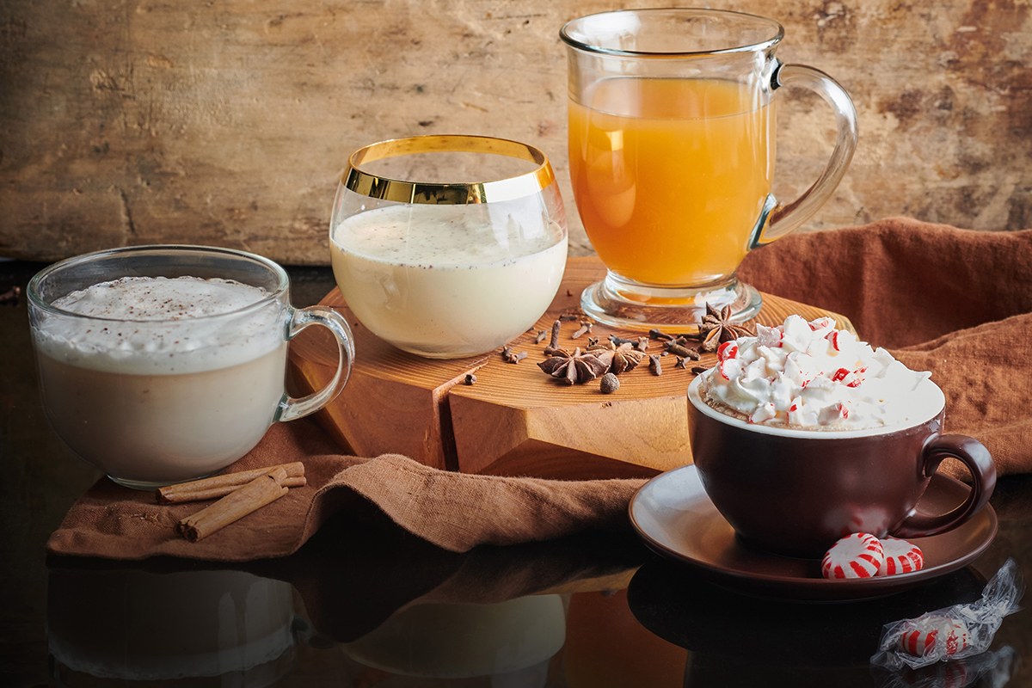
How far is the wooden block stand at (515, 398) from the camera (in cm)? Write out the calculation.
Opposite edges: (289, 367), (689, 367)
Physical span ≈ 15.9 cm
Span in pixels = 689 - 289 = 400 px
Focal length ≈ 2480 px
Depth = focal length * physical span / span in pixels = 2480 * 15.9 / 400 = 98.6 cm
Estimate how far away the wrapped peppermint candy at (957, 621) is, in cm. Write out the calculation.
Opposite edges: (871, 662), (1022, 581)
Physical span ≈ 6.0 cm
Span in pixels = sqrt((1022 - 871)^2 + (662 - 581)^2) = 171 px
Depth = focal length * physical span / span in pixels = 2480 * 6.0 / 171 = 87.0 cm
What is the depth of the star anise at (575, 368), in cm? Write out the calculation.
Opposite edges: (537, 364), (613, 356)
Physical span ≈ 3.0 cm
Span in pixels = sqrt((613 - 537)^2 + (364 - 356)^2) = 76 px
Depth = focal length * physical span / span in pixels = 2480 * 3.0 / 76 = 97.9 cm
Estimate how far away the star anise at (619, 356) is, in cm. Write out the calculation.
Opposite edges: (586, 353), (642, 351)
Physical span ≈ 2.3 cm
Span in pixels = sqrt((642 - 586)^2 + (353 - 351)^2) = 56 px
Depth = focal length * physical span / span in pixels = 2480 * 2.3 / 56 = 101.9 cm
